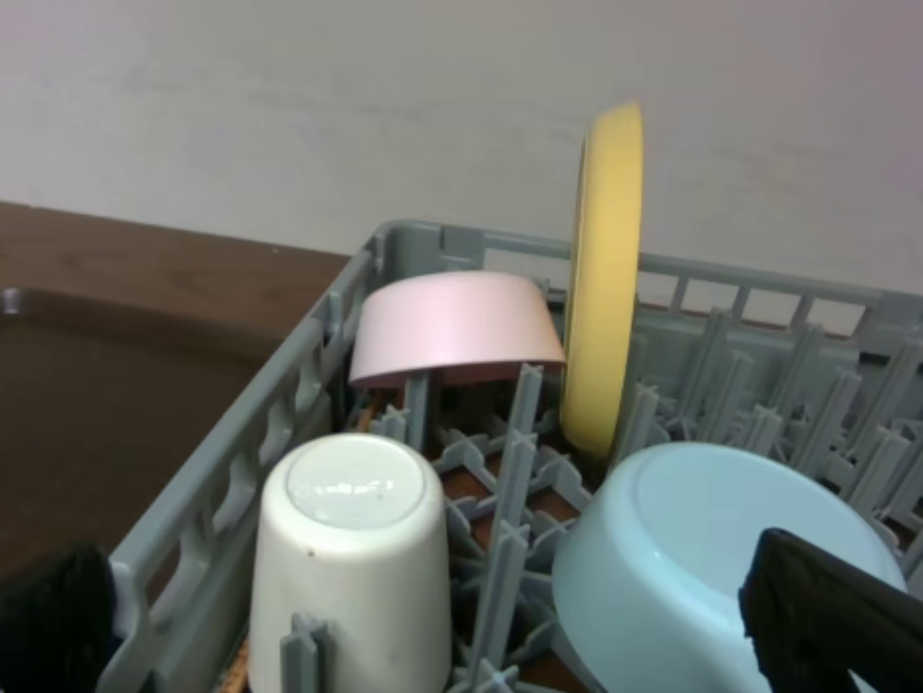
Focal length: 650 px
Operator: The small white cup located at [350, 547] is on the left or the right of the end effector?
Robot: Left
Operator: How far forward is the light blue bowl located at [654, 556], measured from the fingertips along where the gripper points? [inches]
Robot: 3.5 in
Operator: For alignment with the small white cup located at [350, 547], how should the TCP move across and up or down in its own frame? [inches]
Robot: Left 0.8 in / down 2.2 in
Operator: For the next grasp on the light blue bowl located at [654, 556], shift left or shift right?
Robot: Right
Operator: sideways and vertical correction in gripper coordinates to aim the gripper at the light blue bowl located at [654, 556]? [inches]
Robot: Right 3.0 in / down 2.9 in
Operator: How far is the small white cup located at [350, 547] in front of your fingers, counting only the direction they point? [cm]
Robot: 7.2 cm
